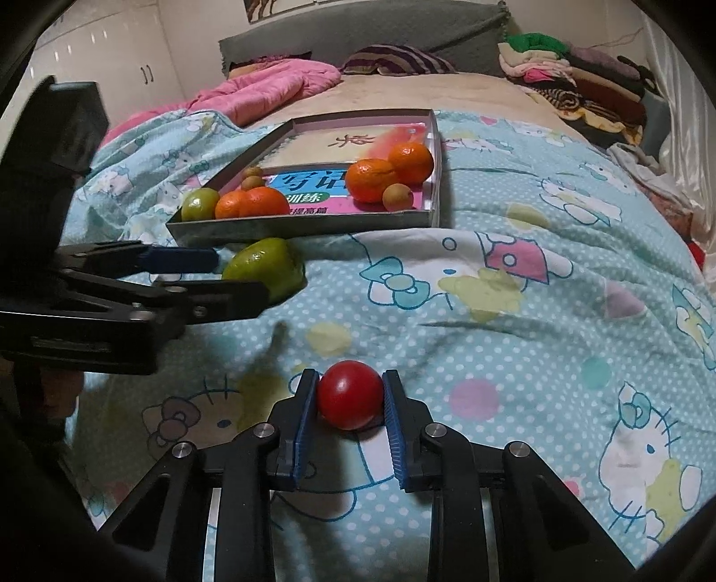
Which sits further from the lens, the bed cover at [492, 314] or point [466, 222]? point [466, 222]
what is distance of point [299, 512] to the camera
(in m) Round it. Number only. 0.09
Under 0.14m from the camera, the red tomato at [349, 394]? yes
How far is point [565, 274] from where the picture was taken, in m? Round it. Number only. 0.12
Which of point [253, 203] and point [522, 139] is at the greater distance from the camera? point [522, 139]
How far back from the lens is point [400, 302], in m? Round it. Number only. 0.14
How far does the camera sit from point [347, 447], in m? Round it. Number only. 0.11
